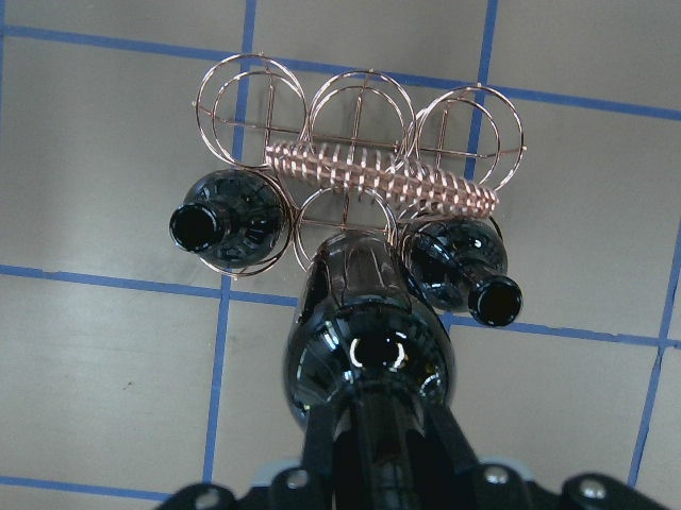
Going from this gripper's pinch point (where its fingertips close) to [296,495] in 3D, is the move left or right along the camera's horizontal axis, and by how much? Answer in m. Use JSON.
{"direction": "left", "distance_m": 0.022}

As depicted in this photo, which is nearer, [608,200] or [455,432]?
[455,432]

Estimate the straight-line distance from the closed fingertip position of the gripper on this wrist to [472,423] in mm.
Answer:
427

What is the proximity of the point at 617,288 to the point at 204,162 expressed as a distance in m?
0.454

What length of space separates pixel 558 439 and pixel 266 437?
1.067ft

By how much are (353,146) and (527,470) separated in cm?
40.9

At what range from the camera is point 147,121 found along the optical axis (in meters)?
0.492

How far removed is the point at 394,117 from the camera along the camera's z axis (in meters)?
0.495

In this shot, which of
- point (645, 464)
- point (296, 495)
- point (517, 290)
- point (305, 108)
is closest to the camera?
point (296, 495)

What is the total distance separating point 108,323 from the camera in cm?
52.0

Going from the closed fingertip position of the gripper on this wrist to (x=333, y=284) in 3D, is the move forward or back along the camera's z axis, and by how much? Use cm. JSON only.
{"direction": "forward", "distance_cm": 6.5}

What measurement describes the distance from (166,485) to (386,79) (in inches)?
19.58

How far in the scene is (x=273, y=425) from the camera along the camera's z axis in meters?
0.540

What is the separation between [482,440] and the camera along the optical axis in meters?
0.548

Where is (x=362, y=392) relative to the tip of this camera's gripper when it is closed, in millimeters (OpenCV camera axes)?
(-6, -13, 3)

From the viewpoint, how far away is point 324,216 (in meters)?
0.507

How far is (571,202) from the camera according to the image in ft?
1.680

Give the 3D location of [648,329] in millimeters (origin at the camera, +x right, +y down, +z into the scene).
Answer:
(329, 85, 534)

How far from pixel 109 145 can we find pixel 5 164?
10.7 centimetres

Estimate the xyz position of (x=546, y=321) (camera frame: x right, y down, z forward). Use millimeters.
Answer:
(215, 75, 530)

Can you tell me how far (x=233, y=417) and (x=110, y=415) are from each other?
13.4cm

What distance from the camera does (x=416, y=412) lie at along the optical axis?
6.23 inches

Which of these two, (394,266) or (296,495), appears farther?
(394,266)

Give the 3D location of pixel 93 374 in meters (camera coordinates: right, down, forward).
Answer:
(-0.273, 0.132, 0.527)

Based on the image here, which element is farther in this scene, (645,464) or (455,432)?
(645,464)

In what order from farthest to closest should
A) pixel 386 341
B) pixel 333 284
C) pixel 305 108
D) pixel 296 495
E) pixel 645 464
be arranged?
pixel 645 464 → pixel 305 108 → pixel 333 284 → pixel 386 341 → pixel 296 495

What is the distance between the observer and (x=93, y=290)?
51.5 cm
